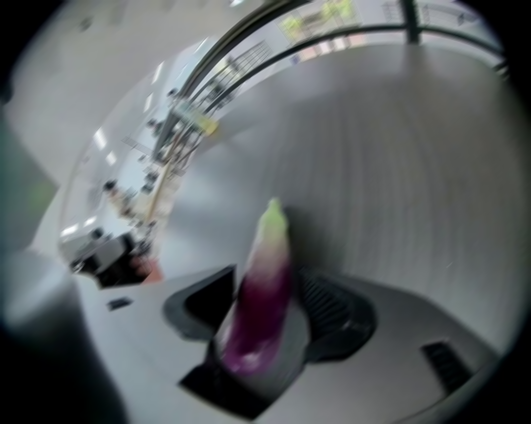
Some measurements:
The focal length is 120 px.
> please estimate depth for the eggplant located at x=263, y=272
8.7 cm
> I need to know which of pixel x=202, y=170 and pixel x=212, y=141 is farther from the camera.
Pixel x=212, y=141
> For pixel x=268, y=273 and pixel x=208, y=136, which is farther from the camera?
Pixel x=208, y=136
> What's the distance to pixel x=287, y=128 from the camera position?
18.6 cm
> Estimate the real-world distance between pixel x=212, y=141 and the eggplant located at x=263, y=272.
46.7 cm
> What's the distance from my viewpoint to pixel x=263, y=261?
9.2 cm
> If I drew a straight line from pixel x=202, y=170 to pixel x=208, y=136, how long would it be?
23.1 cm
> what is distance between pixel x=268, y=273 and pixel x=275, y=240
2.6 cm
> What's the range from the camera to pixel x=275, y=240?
9.8 cm
